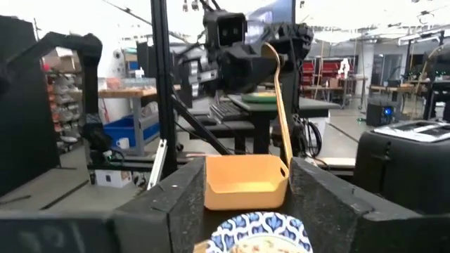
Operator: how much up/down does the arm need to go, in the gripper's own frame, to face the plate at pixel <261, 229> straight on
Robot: 24.9 cm down
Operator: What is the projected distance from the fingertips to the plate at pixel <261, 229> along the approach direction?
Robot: 21.2 cm
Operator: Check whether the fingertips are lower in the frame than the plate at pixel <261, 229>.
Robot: no
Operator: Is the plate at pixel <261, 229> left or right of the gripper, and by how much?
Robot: 4.7 cm to the right
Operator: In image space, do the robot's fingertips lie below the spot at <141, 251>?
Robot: no
